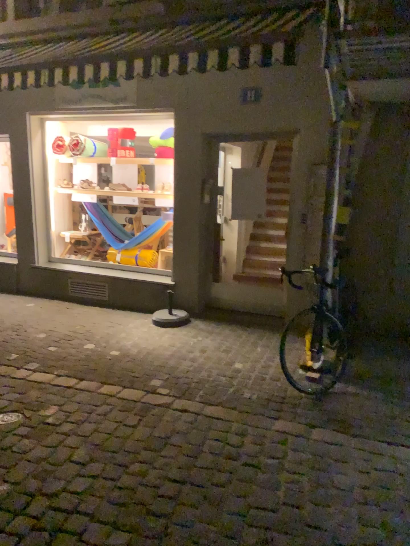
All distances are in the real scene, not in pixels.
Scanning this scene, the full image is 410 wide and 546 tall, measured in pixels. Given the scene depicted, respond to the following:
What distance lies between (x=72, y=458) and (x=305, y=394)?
177 cm

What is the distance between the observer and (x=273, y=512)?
231cm

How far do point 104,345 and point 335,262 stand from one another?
2361mm

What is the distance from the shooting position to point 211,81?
484 centimetres

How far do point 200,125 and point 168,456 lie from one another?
3496 mm

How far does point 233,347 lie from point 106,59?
285 cm

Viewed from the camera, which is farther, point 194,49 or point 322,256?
point 322,256

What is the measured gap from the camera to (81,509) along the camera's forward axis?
229 cm

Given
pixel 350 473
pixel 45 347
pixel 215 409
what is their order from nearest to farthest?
pixel 350 473 < pixel 215 409 < pixel 45 347

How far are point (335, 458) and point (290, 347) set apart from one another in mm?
1604

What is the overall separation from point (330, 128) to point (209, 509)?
3.38 metres

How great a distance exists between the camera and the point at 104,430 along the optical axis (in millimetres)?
3008

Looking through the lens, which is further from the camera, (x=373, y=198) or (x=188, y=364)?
(x=373, y=198)

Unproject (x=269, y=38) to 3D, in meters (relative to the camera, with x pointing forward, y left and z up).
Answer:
(3.31, -0.47, 1.67)

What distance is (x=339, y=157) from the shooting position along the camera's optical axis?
4219 mm

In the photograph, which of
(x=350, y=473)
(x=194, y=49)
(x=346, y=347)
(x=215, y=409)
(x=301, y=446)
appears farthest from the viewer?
(x=346, y=347)

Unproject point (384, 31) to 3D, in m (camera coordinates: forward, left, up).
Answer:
(3.09, -1.23, 1.60)

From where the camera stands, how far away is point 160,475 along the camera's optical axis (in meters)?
2.56

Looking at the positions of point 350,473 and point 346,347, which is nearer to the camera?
point 350,473

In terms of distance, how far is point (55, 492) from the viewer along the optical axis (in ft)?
7.88

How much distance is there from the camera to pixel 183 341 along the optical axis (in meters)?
4.56

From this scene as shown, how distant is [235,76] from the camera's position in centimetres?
474

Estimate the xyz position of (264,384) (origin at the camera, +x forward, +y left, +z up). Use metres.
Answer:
(3.68, -0.49, -0.95)
